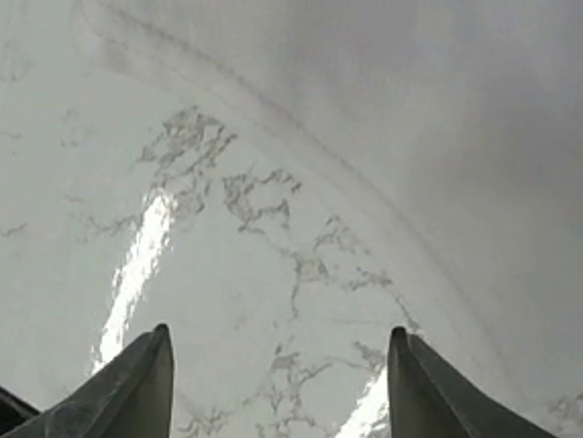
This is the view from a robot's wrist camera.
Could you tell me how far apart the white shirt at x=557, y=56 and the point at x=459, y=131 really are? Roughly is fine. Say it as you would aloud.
Three centimetres

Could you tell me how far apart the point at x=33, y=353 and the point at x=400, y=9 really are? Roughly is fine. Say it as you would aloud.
Nineteen centimetres

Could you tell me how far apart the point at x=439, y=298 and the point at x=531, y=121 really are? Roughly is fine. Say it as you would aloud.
Six centimetres

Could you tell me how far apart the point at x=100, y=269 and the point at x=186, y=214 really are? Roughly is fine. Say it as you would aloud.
Four centimetres

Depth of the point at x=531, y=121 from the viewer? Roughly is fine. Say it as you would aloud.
Eighteen centimetres

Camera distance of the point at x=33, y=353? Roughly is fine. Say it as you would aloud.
Twenty-nine centimetres

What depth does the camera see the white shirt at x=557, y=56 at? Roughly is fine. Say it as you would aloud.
Seventeen centimetres

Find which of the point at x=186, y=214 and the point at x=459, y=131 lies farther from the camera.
The point at x=186, y=214

